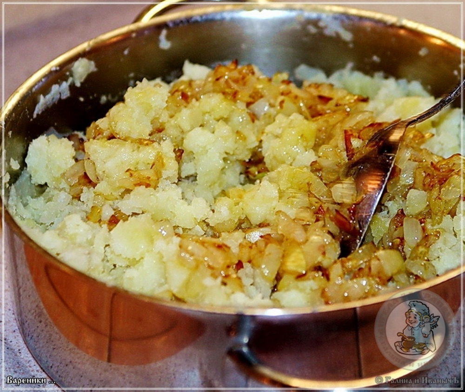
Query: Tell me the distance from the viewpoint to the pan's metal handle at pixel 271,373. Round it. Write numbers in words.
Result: thirty-three centimetres
